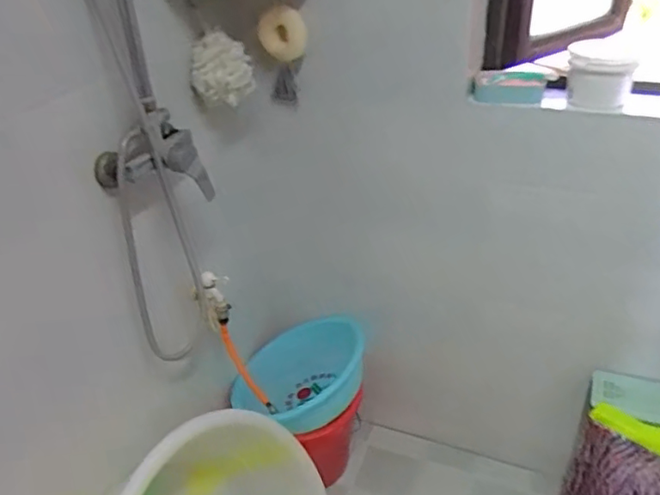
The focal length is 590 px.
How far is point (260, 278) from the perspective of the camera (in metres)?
1.77

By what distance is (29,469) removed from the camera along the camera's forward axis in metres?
1.03

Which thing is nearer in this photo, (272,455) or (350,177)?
(272,455)

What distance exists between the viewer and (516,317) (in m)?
1.66

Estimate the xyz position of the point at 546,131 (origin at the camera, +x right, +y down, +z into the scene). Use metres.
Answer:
(0.448, -0.241, 1.219)

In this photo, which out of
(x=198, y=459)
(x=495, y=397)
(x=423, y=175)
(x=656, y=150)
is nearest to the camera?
(x=656, y=150)

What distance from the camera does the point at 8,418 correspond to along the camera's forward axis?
1069 millimetres

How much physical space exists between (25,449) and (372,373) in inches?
40.61

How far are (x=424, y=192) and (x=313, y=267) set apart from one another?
0.42 metres

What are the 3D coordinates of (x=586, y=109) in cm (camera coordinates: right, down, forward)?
(50.2, -27.0, 115.1)

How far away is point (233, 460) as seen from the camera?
135.3 centimetres

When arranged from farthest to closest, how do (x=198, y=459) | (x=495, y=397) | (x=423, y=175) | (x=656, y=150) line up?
(x=495, y=397) > (x=423, y=175) > (x=198, y=459) > (x=656, y=150)

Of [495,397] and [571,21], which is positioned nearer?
[571,21]

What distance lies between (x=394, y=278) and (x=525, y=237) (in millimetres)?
398

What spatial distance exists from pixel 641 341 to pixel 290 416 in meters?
0.92

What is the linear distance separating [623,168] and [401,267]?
0.64 meters

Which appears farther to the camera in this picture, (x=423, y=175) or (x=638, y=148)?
(x=423, y=175)

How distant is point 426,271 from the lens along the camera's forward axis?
1681 millimetres

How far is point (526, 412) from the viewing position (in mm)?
1694

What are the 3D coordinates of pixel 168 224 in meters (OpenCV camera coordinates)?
(-0.305, -0.043, 1.109)

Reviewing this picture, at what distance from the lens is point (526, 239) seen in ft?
4.95

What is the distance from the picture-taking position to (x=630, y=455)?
1.19 m

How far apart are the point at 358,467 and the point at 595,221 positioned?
92.6 cm
